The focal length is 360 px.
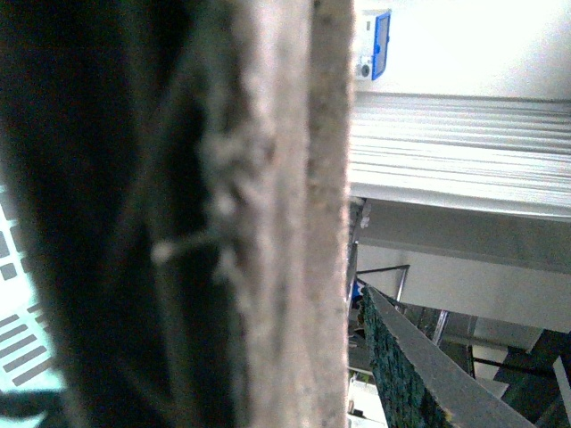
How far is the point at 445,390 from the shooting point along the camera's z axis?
6.5cm

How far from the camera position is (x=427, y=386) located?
0.066 metres
